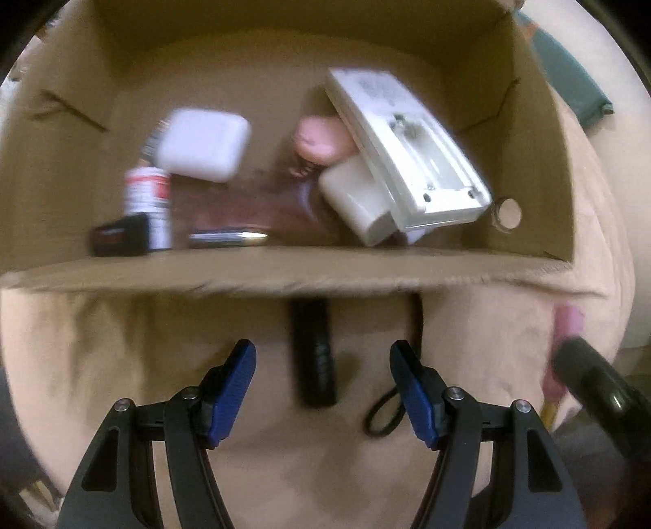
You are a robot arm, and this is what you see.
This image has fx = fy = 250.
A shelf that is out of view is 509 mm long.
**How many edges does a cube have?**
Twelve edges

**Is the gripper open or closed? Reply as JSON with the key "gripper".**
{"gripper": "open"}

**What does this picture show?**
A robot gripper with blue-padded fingers is in front of an open cardboard box of small items, with a few more objects lying on a beige surface.

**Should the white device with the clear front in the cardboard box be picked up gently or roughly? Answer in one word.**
Gently

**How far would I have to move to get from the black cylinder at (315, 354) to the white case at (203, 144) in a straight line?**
12.5 cm.

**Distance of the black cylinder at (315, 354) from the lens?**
12.5 cm.

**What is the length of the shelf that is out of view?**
The shelf is 509 mm long.

